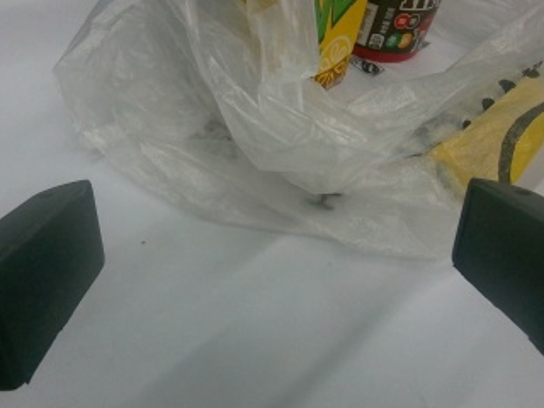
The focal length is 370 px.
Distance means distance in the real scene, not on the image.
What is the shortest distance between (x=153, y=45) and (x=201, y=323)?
13.3 cm

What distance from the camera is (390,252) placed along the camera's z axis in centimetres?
16.1

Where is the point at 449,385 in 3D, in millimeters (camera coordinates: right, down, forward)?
(61, 62, 128)

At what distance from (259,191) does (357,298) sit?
64 millimetres

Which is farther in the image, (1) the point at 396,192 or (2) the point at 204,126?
(2) the point at 204,126

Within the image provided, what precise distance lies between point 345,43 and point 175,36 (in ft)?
0.34

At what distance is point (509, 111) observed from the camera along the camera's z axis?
0.619 ft

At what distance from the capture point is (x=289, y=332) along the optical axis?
0.441 feet

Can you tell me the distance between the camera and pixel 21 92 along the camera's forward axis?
0.686ft

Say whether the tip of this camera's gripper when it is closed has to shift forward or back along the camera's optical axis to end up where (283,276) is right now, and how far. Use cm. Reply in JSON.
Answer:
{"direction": "forward", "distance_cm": 4.2}

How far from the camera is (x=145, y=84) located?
0.18m

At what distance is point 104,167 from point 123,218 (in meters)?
0.04

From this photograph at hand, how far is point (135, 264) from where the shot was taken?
0.14m

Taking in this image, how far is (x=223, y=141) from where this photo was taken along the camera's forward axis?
0.19 meters

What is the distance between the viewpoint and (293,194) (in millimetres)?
174

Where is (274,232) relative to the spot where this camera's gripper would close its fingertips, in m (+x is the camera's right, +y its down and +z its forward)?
(0.002, 0.017, 0.056)

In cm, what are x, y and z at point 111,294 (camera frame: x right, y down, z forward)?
(-6.0, 3.4, 13.5)

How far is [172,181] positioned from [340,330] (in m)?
0.10

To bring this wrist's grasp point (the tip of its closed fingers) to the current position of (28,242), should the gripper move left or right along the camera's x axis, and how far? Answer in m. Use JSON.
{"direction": "left", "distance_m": 0.042}

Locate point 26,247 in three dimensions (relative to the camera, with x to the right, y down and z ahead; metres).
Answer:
(-0.043, 0.008, 0.062)

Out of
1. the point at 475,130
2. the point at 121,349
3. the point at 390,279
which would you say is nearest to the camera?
the point at 121,349

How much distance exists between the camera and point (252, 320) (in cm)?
13.6

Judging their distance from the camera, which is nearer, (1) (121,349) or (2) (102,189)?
(1) (121,349)

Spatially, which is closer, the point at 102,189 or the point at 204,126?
the point at 102,189

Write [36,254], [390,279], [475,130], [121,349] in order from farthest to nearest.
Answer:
[475,130], [390,279], [121,349], [36,254]

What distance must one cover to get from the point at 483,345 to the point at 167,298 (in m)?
0.12

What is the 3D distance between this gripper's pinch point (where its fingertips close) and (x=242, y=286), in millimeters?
53
